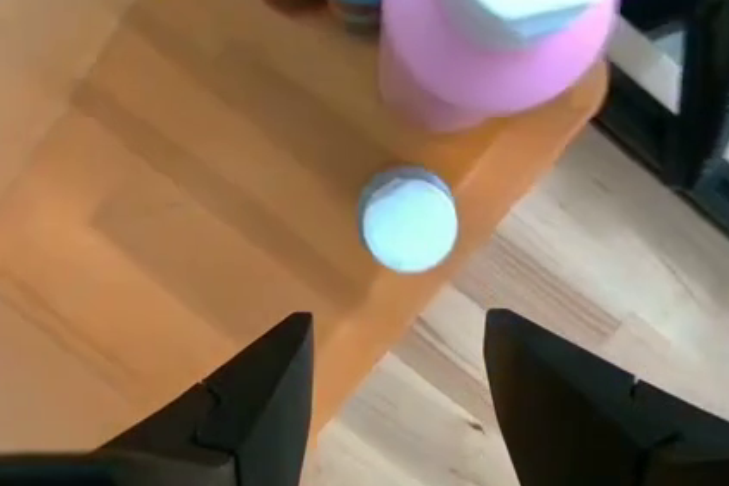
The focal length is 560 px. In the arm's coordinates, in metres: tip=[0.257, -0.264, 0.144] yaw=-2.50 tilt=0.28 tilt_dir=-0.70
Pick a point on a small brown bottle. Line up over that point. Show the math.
Small brown bottle: at (409, 223)
Going straight down, the gripper lands at: (404, 279)
Offset right in the image ≈ 0.001 m
Offset up in the image ≈ 0.017 m
Image right, in the arm's axes = (cos(yaw), sin(yaw)) = (cos(-2.50), sin(-2.50)) = (-0.801, -0.598)
Image up, in the arm's axes = (-sin(yaw), cos(yaw)) = (0.598, -0.801)
Move = offset right * image right + offset up * image up = 0.001 * (-0.801, -0.598) + 0.017 * (0.598, -0.801) = (0.009, -0.014) m
Goal = tip + move = (0.257, -0.264) + (0.009, -0.014) = (0.266, -0.278) m
Length of the move = sqrt(0.009^2 + (-0.014)^2) = 0.017 m
Lined up to begin with (within 0.02 m)? 0.017 < 0.02, so yes
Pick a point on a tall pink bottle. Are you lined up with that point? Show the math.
Tall pink bottle: at (492, 11)
Going straight down, the gripper lands at: (404, 279)
Offset right in the image ≈ 0.012 m
Offset up in the image ≈ 0.057 m
Image right, in the arm's axes = (cos(yaw), sin(yaw)) = (cos(-2.50), sin(-2.50)) = (-0.801, -0.598)
Image up, in the arm's axes = (-sin(yaw), cos(yaw)) = (0.598, -0.801)
Move = offset right * image right + offset up * image up = 0.012 * (-0.801, -0.598) + 0.057 * (0.598, -0.801) = (0.024, -0.053) m
Goal = tip + move = (0.257, -0.264) + (0.024, -0.053) = (0.281, -0.317) m
Length of the move = sqrt(0.024^2 + (-0.053)^2) = 0.058 m
Lined up (within 0.02 m)? 0.058 >= 0.02, so no
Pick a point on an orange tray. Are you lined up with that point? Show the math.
Orange tray: at (54, 271)
Going straight down, the gripper lands at: (404, 279)
Offset right in the image ≈ -0.167 m
Offset up in the image ≈ -0.014 m
Image right, in the arm's axes = (cos(yaw), sin(yaw)) = (cos(-2.50), sin(-2.50)) = (-0.801, -0.598)
Image up, in the arm's axes = (-sin(yaw), cos(yaw)) = (0.598, -0.801)
Move = offset right * image right + offset up * image up = -0.167 * (-0.801, -0.598) + (-0.014) * (0.598, -0.801) = (0.125, 0.111) m
Goal = tip + move = (0.257, -0.264) + (0.125, 0.111) = (0.382, -0.153) m
Length of the move = sqrt(0.125^2 + 0.111^2) = 0.167 m
Lined up (within 0.02 m)? 0.167 >= 0.02, so no
